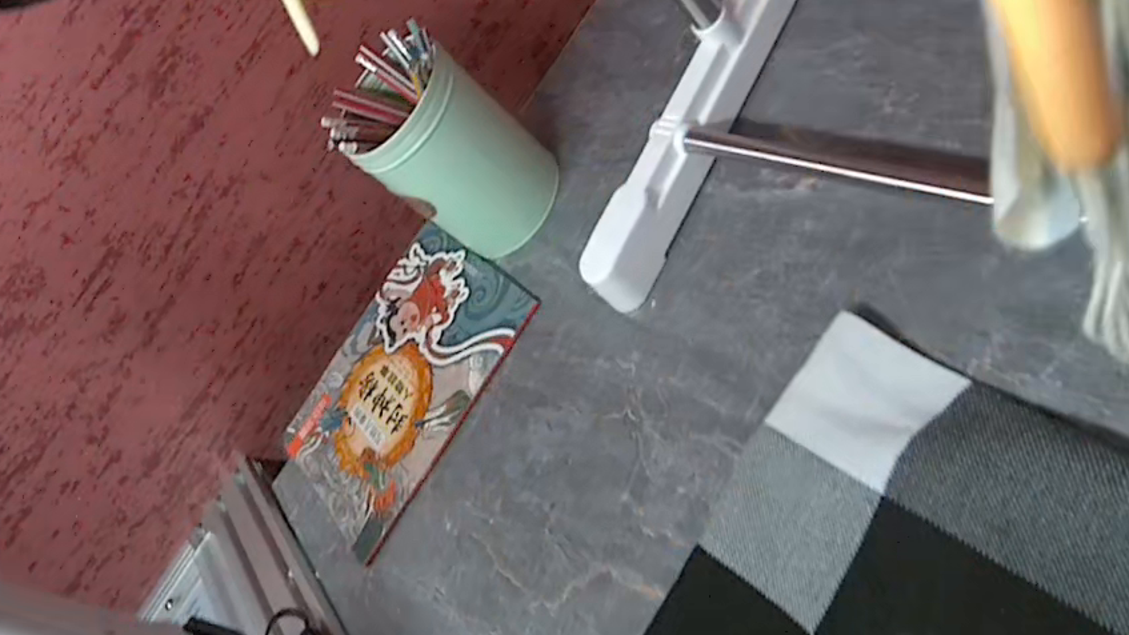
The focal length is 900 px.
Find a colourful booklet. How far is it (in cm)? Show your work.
Position in the image: (439, 327)
Opposite edges: (325, 503), (482, 259)
Size in the image = √((482 − 325)² + (503 − 259)²) = 290 px
True size ≈ 23.0 cm
Depth = focal length × true size / size in the image = 900 × 23.0 / 290 = 71.4 cm
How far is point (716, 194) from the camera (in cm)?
63.2
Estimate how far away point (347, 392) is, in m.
0.79
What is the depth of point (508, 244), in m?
0.74
